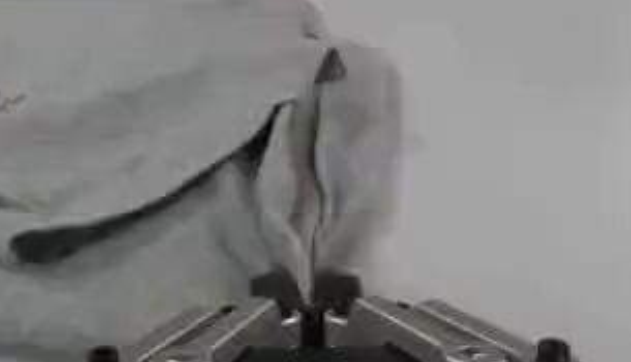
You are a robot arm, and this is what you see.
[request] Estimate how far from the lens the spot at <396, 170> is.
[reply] The scene depth at the spot at <396, 170> is 29.8 centimetres.
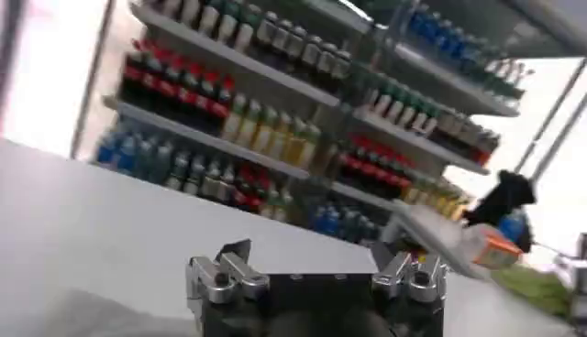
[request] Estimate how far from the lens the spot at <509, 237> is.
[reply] The scene depth at the spot at <509, 237> is 110.8 centimetres.
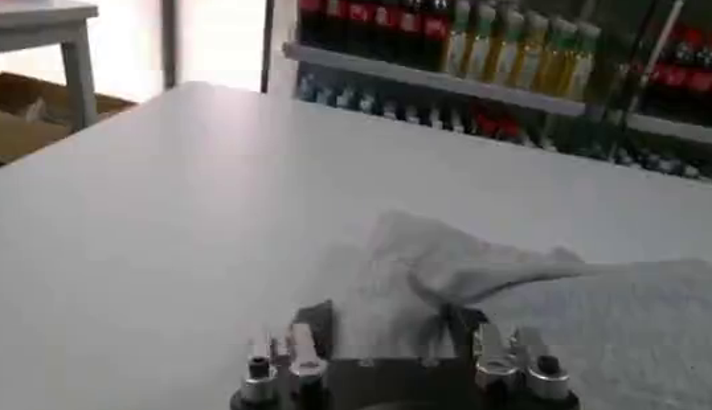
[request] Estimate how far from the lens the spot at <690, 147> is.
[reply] The scene depth at the spot at <690, 147> is 144.8 centimetres.
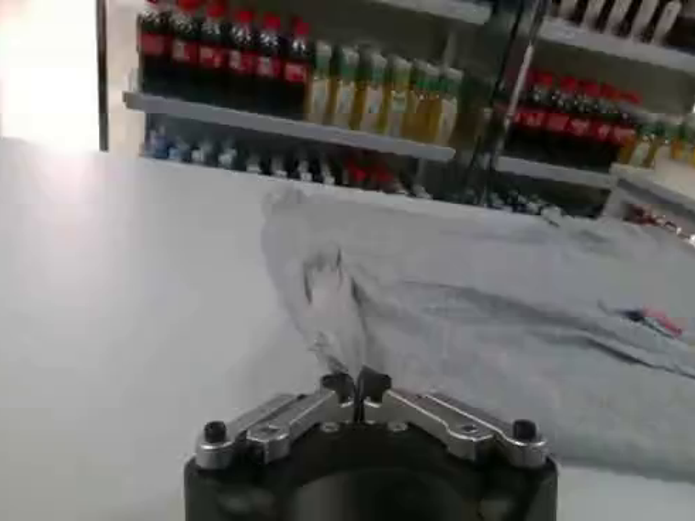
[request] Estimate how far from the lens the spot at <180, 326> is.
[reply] The scene depth at the spot at <180, 326> is 25.0 centimetres.
